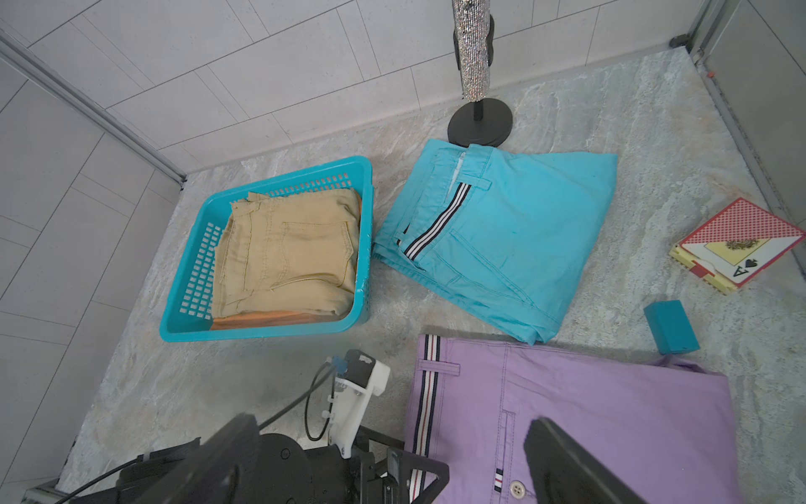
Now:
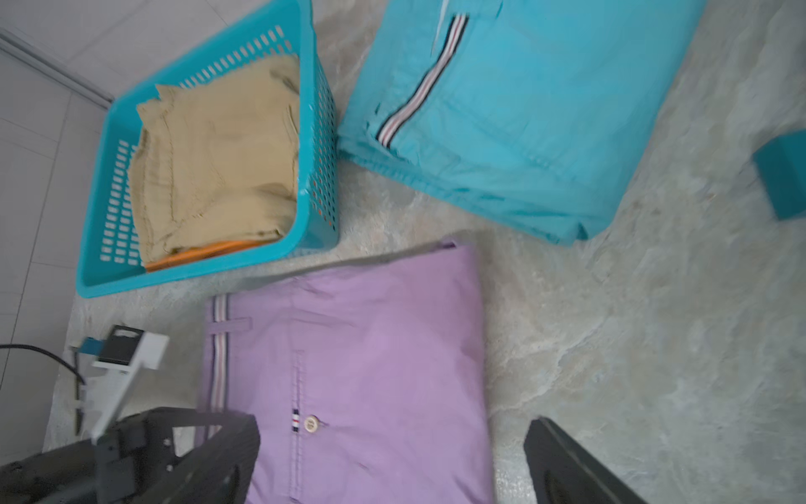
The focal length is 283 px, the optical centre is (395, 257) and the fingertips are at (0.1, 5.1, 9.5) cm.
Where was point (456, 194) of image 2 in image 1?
[457, 297]
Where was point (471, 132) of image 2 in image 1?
[469, 259]
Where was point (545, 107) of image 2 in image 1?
[516, 253]
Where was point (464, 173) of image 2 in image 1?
[463, 286]
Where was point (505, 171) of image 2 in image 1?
[490, 289]
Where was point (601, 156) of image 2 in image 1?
[548, 292]
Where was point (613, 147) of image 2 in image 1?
[555, 288]
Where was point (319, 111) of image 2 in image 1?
[370, 234]
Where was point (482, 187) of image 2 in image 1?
[475, 298]
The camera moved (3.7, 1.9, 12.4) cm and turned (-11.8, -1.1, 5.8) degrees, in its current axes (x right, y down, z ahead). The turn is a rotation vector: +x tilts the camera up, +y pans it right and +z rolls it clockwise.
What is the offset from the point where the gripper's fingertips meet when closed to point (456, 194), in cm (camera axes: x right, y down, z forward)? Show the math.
Match in image 1: (457, 297)
Lens distortion: small, but non-square pixels can throw off triangulation
Estimated depth ≈ 26.9 cm
Right of the camera ≈ 5.8 cm
Down from the camera ≈ -5.6 cm
From the fingertips = (right, down, depth) - fingertips = (5.8, -5.6, 26.9) - (0.1, 5.1, 9.5) = (5.7, -10.7, 17.4) cm
Would the fingertips close on that exact spot? no
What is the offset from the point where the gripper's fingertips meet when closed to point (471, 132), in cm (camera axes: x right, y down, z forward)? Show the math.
Match in image 1: (469, 259)
Lens distortion: small, but non-square pixels can throw off triangulation
Estimated depth ≈ 25.6 cm
Right of the camera ≈ 6.9 cm
Down from the camera ≈ -10.6 cm
From the fingertips = (right, down, depth) - fingertips = (6.9, -10.6, 25.6) - (0.1, 5.1, 9.5) = (6.8, -15.7, 16.1) cm
Would the fingertips close on that exact spot? no
